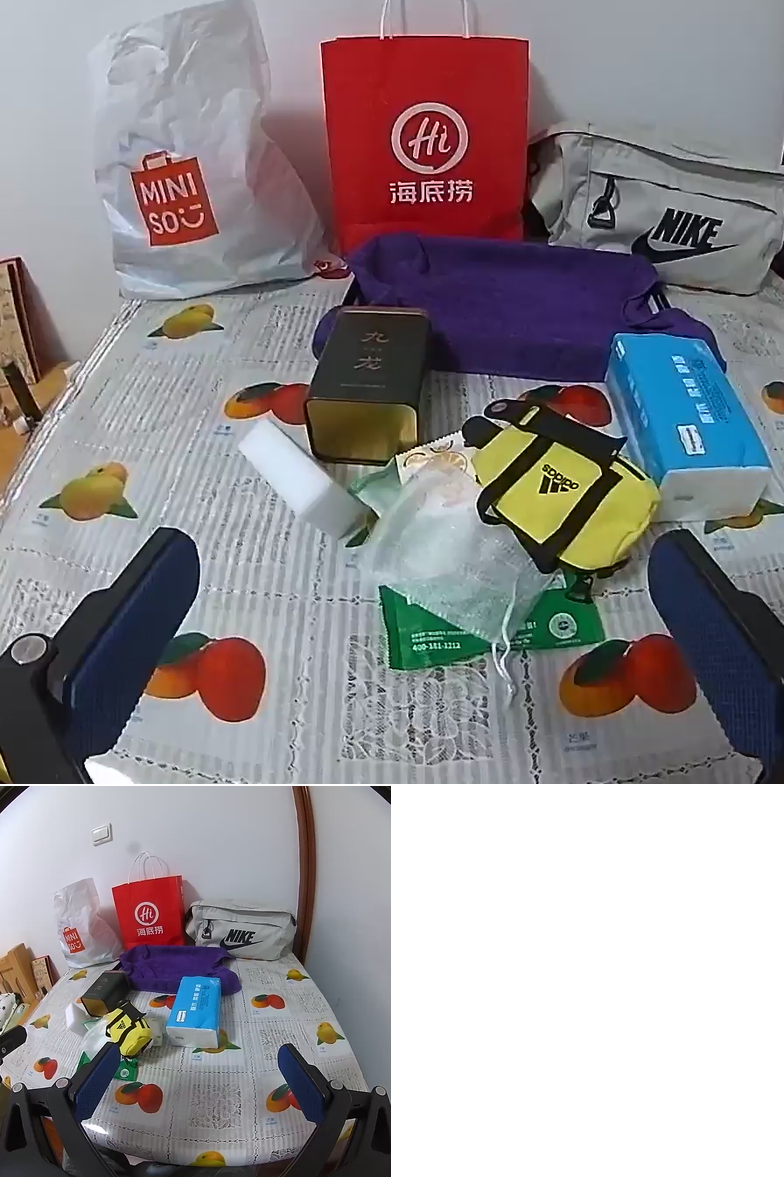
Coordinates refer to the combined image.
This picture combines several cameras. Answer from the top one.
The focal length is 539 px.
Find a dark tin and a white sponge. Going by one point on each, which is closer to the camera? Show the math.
Dark tin: at (369, 390), depth ~ 36.2 cm
White sponge: at (313, 482), depth ~ 30.8 cm
Depths: 30.8 < 36.2
Closer: white sponge
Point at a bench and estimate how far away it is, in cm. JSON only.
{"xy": [277, 761], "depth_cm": 21.9}
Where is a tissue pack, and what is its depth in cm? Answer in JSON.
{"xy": [688, 437], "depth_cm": 32.8}
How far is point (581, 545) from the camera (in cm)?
27.6
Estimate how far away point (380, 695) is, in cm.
25.4
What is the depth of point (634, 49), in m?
0.597
